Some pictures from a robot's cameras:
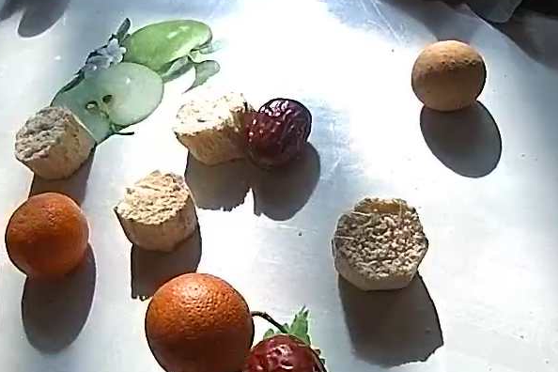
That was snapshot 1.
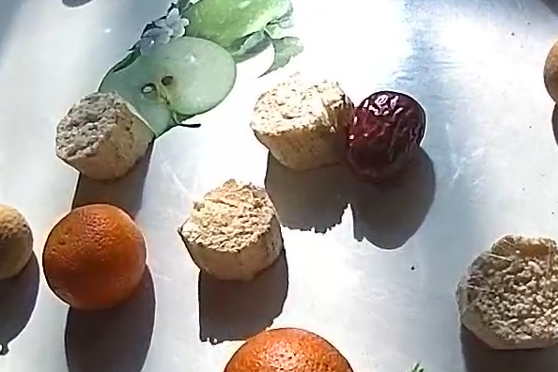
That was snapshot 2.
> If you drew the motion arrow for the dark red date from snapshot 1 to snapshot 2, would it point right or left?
Right.
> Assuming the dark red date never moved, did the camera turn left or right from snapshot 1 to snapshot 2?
Left.
